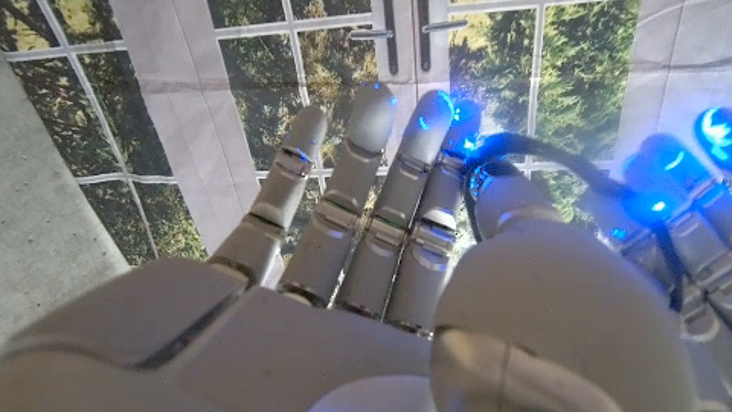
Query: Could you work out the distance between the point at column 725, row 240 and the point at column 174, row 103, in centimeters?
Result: It comes to 65.7 cm.
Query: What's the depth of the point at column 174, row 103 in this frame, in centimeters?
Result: Estimated at 58.4 cm.
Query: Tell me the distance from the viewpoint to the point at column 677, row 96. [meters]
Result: Close to 0.401 m.
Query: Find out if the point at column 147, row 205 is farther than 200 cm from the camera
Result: No.
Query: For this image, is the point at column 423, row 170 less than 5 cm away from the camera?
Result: No.
